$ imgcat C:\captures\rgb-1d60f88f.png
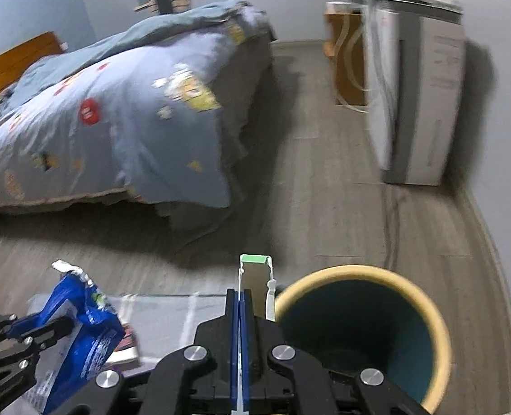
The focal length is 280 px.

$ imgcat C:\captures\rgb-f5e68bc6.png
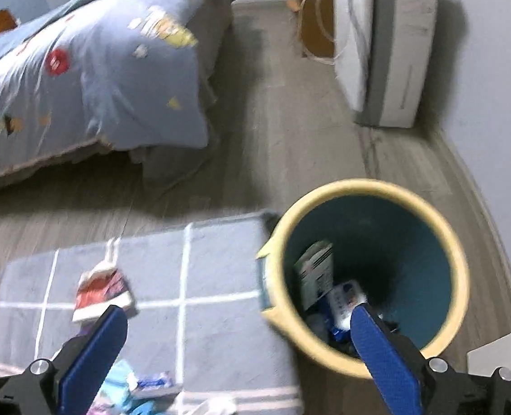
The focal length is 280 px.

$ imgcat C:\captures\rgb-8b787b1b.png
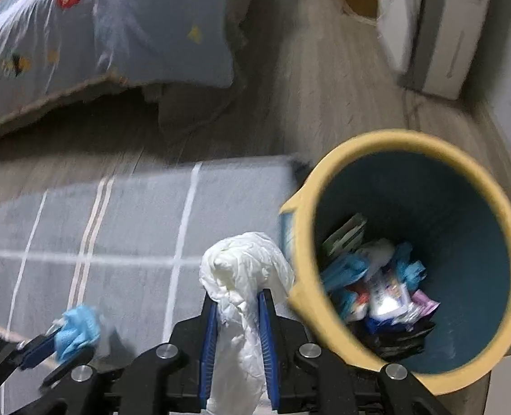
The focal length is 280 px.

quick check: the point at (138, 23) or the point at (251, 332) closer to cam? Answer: the point at (251, 332)
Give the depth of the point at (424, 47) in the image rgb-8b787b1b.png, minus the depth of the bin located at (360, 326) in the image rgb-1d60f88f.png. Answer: 14.9 centimeters
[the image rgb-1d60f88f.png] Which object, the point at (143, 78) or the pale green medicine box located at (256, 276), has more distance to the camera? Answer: the point at (143, 78)
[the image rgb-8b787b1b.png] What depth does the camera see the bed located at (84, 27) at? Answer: around 42.9 centimeters
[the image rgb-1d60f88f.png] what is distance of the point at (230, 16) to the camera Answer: around 92.1 centimeters
